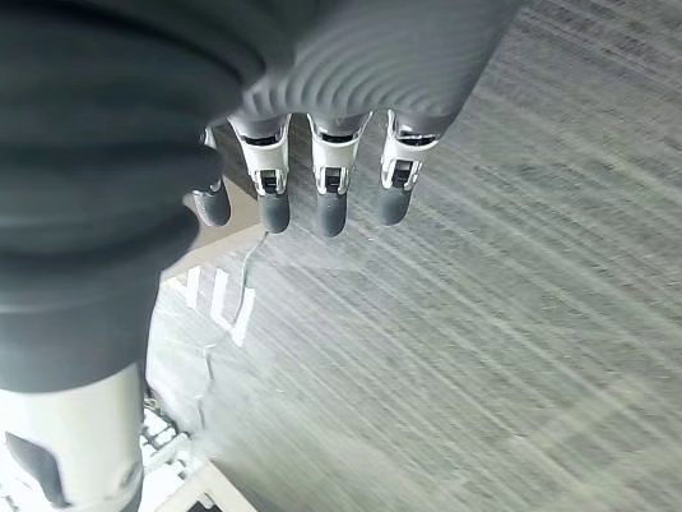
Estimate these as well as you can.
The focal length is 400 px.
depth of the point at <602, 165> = 60 centimetres
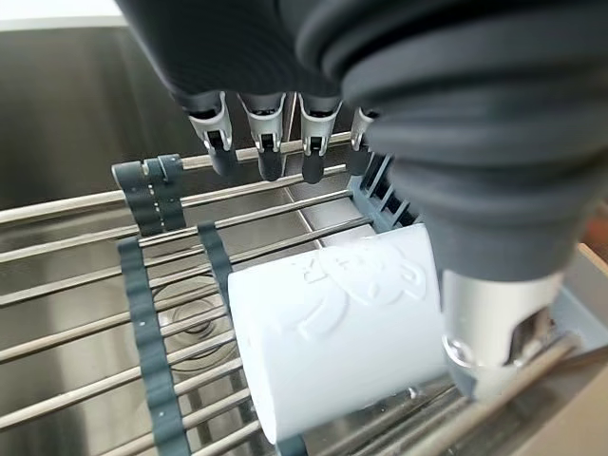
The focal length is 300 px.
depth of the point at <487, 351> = 6 centimetres
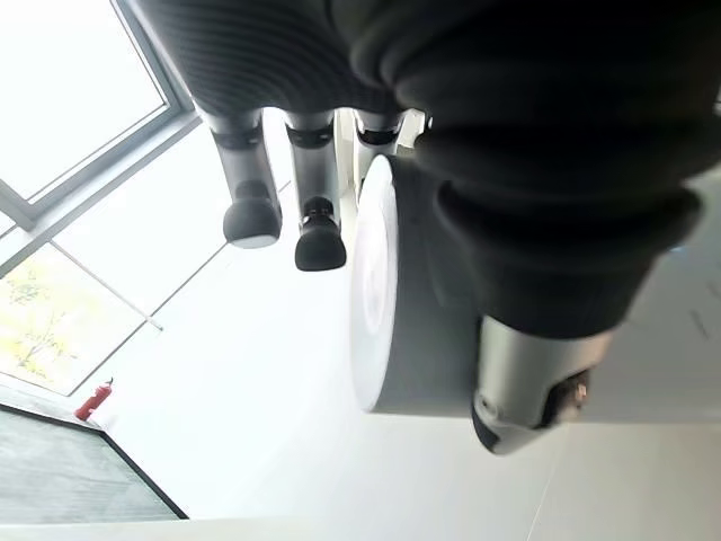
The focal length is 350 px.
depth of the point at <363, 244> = 11 centimetres
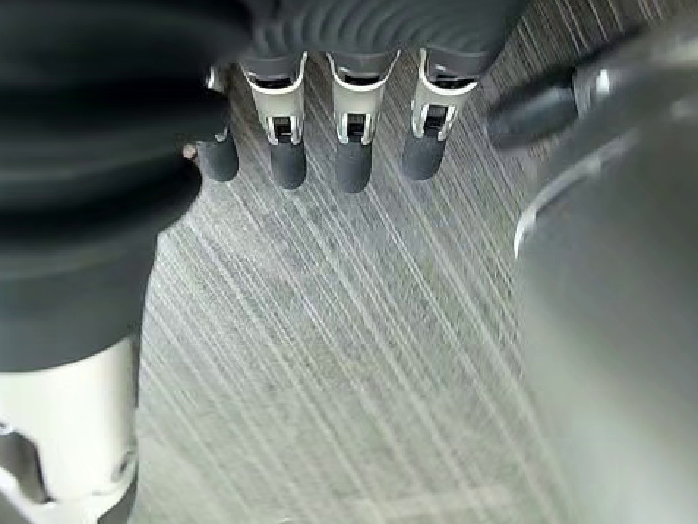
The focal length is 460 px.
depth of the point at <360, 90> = 15 centimetres
